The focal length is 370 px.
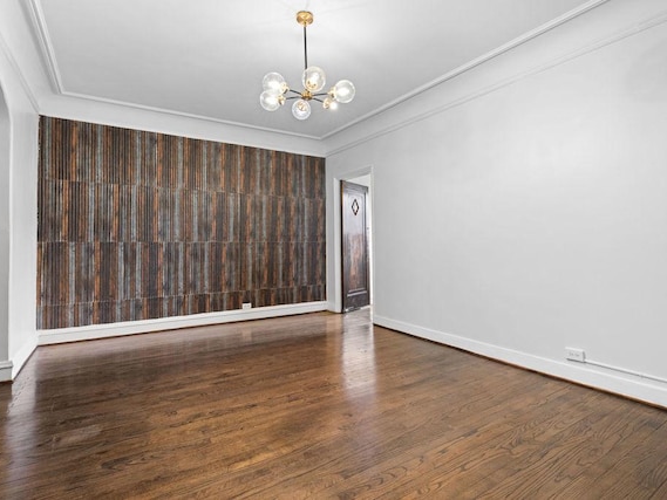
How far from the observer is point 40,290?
4.55 meters

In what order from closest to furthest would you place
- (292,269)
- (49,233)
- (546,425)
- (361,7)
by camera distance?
(546,425)
(361,7)
(49,233)
(292,269)

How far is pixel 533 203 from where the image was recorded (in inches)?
137

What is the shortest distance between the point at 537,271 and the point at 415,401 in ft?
5.69

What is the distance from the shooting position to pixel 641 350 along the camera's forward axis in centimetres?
275

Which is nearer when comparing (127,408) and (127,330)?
(127,408)

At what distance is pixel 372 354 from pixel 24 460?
9.49 ft

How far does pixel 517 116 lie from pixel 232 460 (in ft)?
12.3

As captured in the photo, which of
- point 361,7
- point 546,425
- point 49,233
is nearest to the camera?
point 546,425

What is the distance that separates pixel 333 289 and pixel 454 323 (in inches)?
107

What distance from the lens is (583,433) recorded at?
2.30 metres

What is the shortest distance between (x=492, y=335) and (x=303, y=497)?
2.79 m

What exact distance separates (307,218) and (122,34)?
3783 mm

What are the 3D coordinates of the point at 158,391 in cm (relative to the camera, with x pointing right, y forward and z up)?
(-143, 305, -116)

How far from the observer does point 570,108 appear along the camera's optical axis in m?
3.17

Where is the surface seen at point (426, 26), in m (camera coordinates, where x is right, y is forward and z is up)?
(0.81, 3.21, 1.95)

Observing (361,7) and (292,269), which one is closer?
(361,7)

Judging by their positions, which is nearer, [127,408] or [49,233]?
[127,408]

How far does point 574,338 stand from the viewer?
3165mm

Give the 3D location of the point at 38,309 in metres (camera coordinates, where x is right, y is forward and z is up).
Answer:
(-3.57, 4.52, -0.72)

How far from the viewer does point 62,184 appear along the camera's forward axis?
466 cm

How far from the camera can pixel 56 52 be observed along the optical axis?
3632mm

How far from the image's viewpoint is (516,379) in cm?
323
